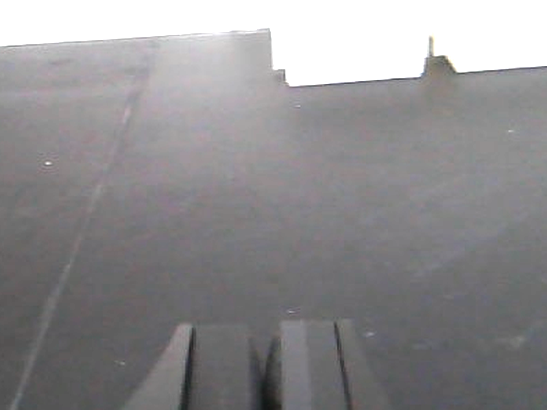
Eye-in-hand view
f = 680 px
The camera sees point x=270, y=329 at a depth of 350 millimeters.
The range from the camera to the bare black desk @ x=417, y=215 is 437 millimeters.
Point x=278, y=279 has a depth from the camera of 388 millimeters.
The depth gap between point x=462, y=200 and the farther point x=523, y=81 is 174 millimeters.
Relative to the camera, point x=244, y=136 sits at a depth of 557 millimeters.
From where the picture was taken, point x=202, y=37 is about 812 millimeters away.
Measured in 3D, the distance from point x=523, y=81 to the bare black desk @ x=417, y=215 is 259 millimeters.
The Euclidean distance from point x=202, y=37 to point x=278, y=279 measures 497 millimeters.
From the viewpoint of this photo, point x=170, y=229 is 439 millimeters away.
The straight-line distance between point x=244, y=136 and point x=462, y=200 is 191 millimeters.
